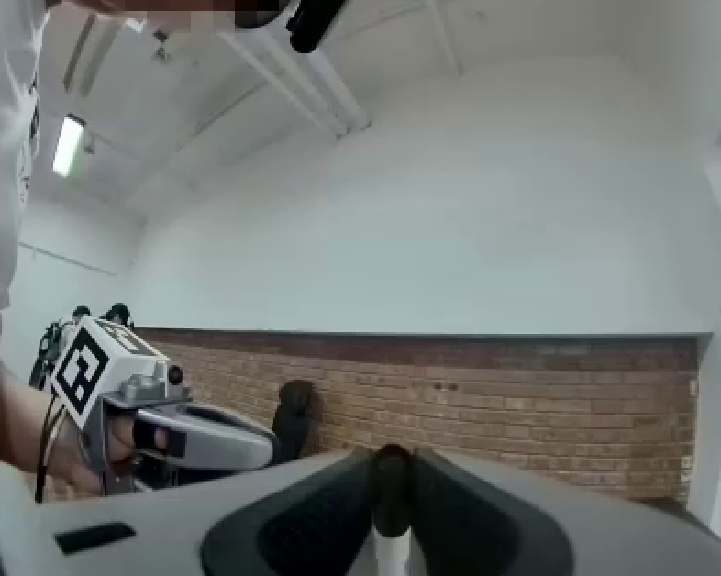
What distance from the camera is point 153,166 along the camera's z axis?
2.87 m

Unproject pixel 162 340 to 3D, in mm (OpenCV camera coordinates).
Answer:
(-2276, 543, 2824)

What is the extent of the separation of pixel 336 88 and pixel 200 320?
1.95m

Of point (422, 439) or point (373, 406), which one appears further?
point (373, 406)

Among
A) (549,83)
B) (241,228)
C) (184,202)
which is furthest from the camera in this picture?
(184,202)

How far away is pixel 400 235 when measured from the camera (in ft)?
4.40

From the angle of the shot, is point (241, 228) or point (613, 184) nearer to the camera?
point (613, 184)

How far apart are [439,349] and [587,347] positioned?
642 millimetres

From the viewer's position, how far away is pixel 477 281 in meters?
1.08

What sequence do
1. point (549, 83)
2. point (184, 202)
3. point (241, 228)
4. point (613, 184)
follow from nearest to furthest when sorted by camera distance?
point (613, 184), point (549, 83), point (241, 228), point (184, 202)

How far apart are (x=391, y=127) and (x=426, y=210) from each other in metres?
0.72

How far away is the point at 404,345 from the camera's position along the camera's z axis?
4.286 feet

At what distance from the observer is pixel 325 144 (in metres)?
1.93

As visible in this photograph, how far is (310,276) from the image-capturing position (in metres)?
1.58

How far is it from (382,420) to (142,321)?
10.835 ft

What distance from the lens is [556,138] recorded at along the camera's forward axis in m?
1.06

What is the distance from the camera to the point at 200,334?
7.705 ft

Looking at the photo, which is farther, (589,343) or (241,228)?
(241,228)

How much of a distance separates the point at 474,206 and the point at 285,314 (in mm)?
1166

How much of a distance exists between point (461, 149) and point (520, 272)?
2.433 ft

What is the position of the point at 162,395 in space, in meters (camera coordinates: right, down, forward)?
(-0.176, 0.089, 0.208)

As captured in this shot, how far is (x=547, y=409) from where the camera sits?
0.89 meters

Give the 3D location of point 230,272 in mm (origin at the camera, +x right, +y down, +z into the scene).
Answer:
(-999, -131, 2064)
